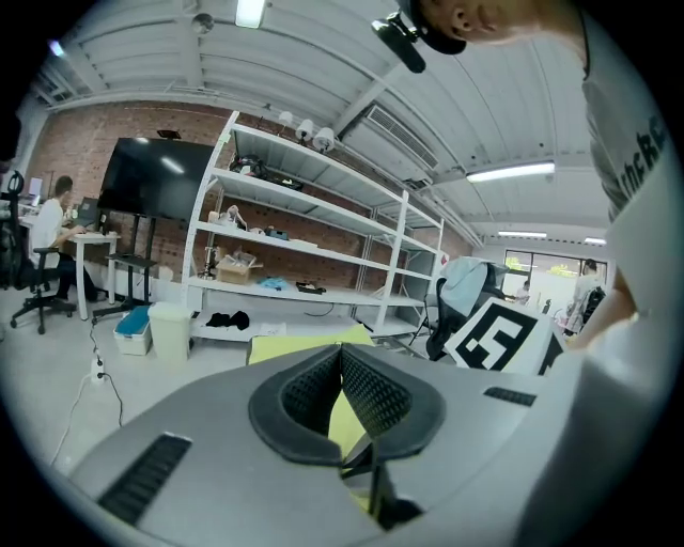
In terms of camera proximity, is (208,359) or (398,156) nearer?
(208,359)

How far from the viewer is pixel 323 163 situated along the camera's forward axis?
4.496ft

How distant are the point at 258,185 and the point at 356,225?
1.159 meters

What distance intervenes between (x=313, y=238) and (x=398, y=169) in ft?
5.459

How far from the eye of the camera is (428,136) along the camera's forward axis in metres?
1.627

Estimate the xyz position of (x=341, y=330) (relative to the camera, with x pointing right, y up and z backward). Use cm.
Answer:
(3.1, -71.6, -176.5)

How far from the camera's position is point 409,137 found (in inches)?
60.64

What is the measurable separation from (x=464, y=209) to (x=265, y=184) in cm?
429.3

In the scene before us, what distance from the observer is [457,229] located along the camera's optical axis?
11.812ft

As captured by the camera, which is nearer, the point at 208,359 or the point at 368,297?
the point at 208,359

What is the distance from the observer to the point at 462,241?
4.107m

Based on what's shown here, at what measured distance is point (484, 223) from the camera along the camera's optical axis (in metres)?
3.347

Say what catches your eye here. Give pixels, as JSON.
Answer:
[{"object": "dark screen", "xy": [156, 177]}, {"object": "seated person", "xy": [52, 229]}]

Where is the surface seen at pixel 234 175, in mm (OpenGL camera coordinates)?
(-765, 681, -965)

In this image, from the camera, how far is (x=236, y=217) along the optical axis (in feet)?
3.761

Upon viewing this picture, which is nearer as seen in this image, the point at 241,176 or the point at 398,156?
the point at 241,176

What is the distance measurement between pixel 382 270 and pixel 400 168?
5.310 feet

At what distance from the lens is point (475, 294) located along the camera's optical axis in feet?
2.611
